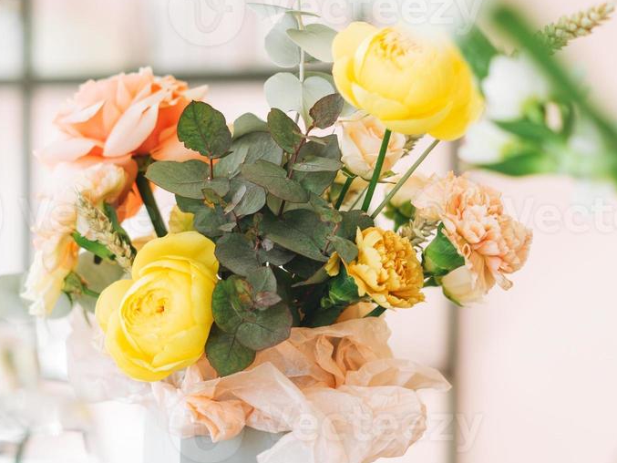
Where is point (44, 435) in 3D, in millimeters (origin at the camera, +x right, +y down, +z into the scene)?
(-91, 70, 402)

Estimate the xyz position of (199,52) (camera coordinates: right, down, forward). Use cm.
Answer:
(-24, -39, 259)

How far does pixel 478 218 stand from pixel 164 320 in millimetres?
187

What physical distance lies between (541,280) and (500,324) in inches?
4.8

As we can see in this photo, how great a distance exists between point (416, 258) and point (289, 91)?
0.41 ft

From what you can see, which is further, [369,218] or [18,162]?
[18,162]

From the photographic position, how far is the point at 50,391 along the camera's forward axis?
415 mm

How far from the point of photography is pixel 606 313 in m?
2.38

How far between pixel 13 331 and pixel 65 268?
0.23 m

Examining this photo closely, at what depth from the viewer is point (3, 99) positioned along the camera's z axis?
2734 millimetres

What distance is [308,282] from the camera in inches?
27.2

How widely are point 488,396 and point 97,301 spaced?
5.91 feet

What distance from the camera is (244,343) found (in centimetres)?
65

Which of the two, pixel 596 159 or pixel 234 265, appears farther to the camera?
pixel 234 265

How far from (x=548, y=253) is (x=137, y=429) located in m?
0.95

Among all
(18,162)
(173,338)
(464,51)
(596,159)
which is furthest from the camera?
(18,162)

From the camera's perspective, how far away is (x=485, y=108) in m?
0.45

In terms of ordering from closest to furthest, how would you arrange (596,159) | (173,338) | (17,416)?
(596,159) → (17,416) → (173,338)

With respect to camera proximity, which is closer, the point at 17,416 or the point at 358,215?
the point at 17,416

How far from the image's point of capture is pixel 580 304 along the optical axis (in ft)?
7.83

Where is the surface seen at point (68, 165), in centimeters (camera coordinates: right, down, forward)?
(-15, -4, 71)

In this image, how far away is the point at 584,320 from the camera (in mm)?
2387

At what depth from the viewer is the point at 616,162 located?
9.6 inches
